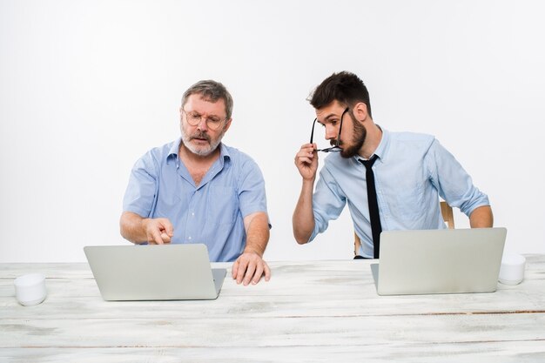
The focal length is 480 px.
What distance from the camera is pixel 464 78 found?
2957mm

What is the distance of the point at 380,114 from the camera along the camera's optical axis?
301 cm

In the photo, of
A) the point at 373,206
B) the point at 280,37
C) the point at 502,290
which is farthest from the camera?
the point at 280,37

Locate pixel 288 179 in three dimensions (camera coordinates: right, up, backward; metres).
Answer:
(0.11, 0.01, -3.15)

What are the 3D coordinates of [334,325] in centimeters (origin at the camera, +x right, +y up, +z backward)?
(13, -31, -104)

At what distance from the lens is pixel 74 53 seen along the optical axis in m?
3.11

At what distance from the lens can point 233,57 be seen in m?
3.04

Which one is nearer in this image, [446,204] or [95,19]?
[446,204]

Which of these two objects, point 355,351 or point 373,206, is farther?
point 373,206

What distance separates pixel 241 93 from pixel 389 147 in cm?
132

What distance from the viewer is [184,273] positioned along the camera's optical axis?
114 centimetres

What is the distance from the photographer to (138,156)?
10.6ft

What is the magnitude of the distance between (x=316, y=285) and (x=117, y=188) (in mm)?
2323

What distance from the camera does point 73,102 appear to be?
10.4ft

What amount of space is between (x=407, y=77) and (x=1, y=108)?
2637 mm

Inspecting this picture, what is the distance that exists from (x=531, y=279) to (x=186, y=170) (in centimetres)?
135

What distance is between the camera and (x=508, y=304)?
1.12m

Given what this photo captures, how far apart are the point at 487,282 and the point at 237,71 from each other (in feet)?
7.30

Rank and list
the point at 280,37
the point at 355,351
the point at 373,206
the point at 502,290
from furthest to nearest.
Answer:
the point at 280,37 > the point at 373,206 > the point at 502,290 > the point at 355,351

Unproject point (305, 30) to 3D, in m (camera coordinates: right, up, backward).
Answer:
(0.20, 0.94, -2.99)

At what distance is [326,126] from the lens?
2.03 metres

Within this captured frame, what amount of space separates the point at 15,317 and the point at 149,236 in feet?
1.29
